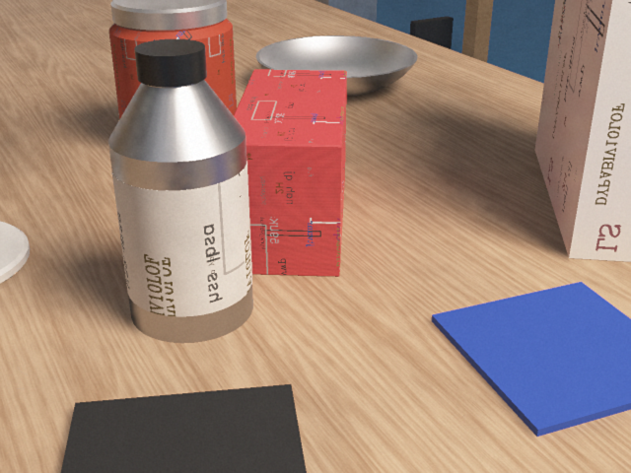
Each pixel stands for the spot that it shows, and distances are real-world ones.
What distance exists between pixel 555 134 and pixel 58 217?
32.0 cm

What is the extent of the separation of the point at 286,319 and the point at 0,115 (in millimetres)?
397

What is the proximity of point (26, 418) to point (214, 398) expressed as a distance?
0.078m

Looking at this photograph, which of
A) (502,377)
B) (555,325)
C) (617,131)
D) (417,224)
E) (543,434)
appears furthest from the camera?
(417,224)

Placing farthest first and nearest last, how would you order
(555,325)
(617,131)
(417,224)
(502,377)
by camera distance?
1. (417,224)
2. (617,131)
3. (555,325)
4. (502,377)

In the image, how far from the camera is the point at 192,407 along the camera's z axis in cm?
32.4

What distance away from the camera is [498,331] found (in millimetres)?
375

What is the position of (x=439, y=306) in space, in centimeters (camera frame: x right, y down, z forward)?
(6.3, 3.6, 40.1)

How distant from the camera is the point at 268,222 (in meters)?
0.414

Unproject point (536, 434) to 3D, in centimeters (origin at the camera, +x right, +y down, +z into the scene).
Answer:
(8.8, 7.9, 31.6)

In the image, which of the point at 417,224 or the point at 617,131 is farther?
the point at 417,224

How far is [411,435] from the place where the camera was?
1.040 feet

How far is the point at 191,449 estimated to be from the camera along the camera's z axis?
30.2cm

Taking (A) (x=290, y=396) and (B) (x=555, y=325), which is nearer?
(A) (x=290, y=396)

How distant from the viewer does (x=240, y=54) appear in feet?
2.744

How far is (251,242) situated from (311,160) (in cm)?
5.8

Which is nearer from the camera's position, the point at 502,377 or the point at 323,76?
the point at 502,377

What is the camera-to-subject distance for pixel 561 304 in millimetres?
396

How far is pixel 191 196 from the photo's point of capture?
1.113 feet

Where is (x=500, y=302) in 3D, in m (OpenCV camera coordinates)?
(0.093, 0.033, 0.398)

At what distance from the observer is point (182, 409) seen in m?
0.323

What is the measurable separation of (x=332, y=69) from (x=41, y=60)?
0.998 ft

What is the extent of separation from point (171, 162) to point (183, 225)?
0.098 feet
